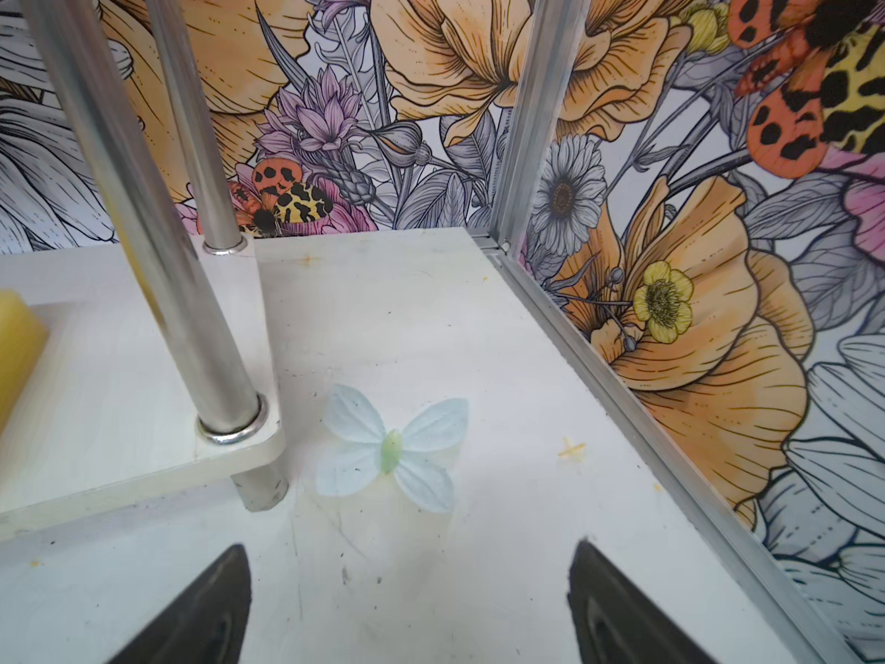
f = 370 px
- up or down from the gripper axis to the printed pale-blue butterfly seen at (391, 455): Down.
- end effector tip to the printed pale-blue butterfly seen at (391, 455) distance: 15 cm.
